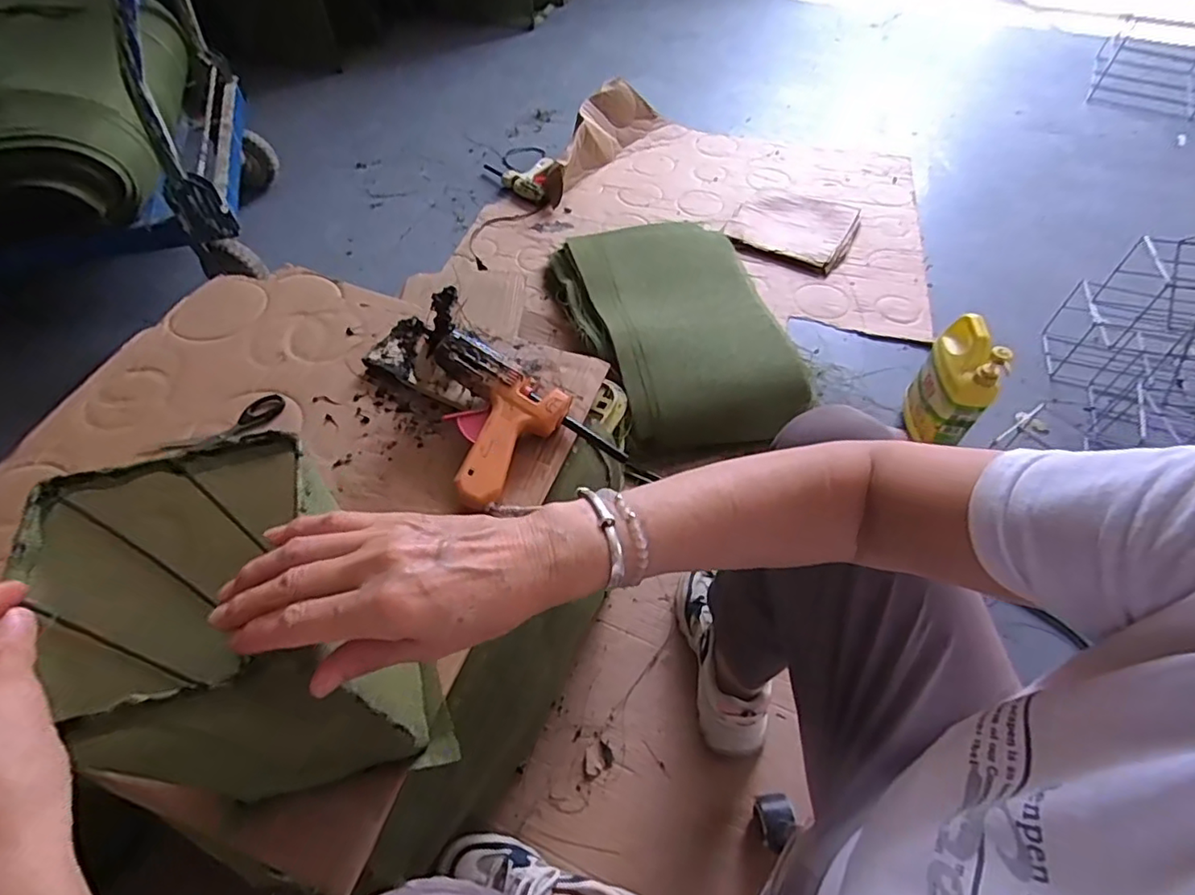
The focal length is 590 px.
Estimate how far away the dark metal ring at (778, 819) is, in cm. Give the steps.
Opposite edges: (766, 794), (780, 852)
Actual span ~ 7.2 cm
Span in pixels = sqrt((780 - 766)**2 + (852 - 794)**2) = 60 px
Distance from the camera = focal length * actual span / span in pixels = 590 * 7.2 / 60 = 70.8 cm
